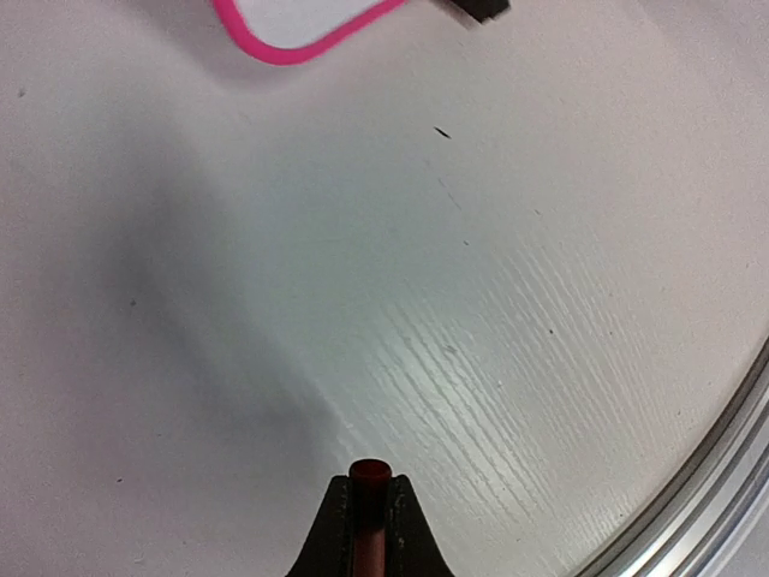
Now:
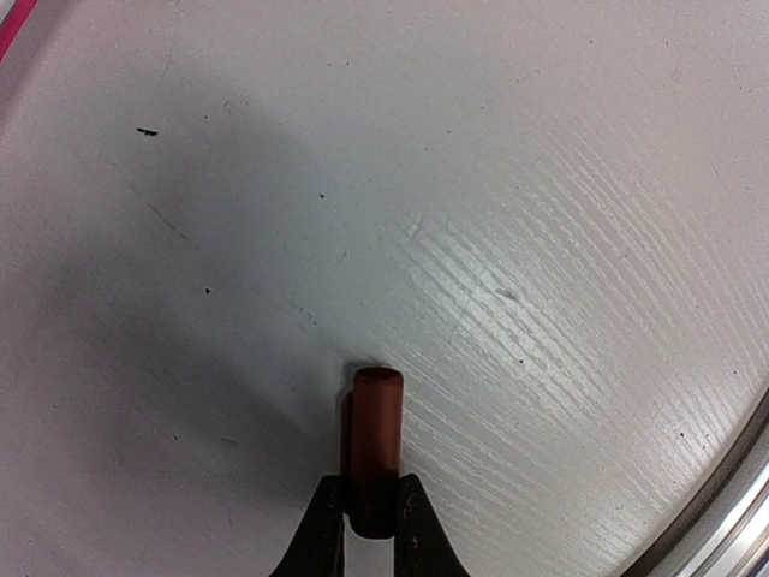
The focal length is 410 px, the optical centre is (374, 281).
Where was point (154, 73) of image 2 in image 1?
[449, 99]
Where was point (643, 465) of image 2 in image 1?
[657, 427]
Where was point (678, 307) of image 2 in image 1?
[682, 329]
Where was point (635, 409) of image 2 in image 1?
[656, 384]
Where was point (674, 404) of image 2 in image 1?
[676, 390]
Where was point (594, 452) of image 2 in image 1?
[634, 405]
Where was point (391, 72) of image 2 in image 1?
[575, 159]
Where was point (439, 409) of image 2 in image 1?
[569, 349]
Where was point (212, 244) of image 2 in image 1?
[474, 216]
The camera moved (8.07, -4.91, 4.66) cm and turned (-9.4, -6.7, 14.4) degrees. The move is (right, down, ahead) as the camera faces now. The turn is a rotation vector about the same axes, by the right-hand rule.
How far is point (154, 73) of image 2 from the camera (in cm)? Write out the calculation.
Same point in image 1: (449, 99)
Lens distortion: too large to triangulate
Depth by eye ~ 8.6 cm
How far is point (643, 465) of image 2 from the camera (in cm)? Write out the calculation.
Same point in image 1: (657, 427)
Lens distortion: too large to triangulate
Depth by eye ~ 9.8 cm
